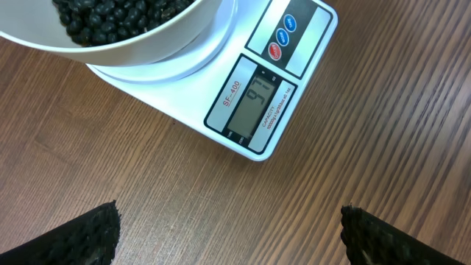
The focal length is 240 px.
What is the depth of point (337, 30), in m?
0.227
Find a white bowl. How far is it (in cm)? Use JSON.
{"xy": [32, 26], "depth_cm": 15.1}
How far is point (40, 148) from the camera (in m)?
0.216
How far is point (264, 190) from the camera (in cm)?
21.4
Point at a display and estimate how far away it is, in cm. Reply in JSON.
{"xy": [255, 99], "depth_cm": 20.0}
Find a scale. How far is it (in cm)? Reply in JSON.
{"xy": [228, 85], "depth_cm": 19.8}
